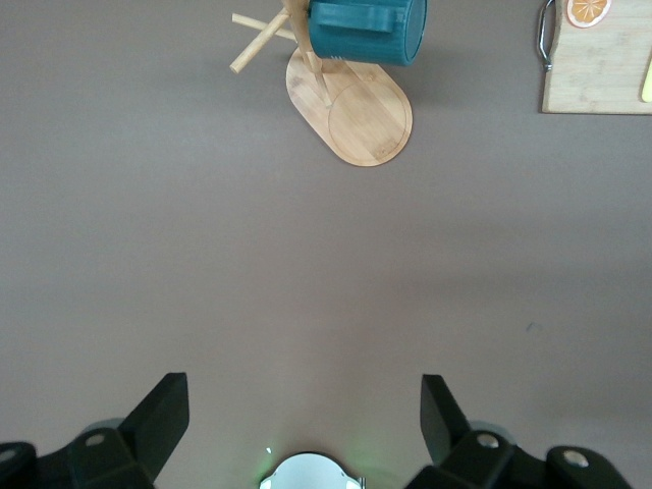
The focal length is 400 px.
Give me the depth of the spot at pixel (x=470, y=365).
69.1 centimetres, roughly.
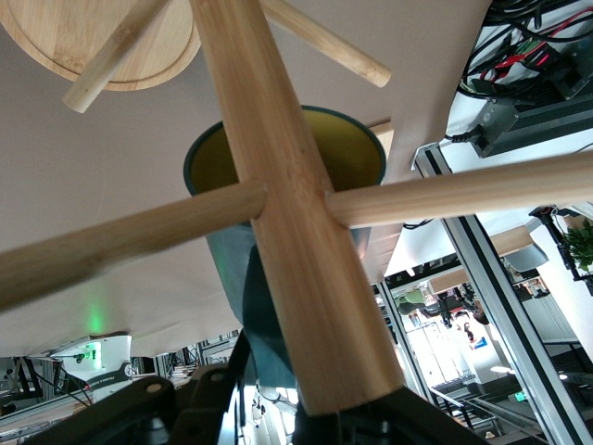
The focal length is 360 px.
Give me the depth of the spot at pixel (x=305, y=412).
8.9 centimetres, roughly.
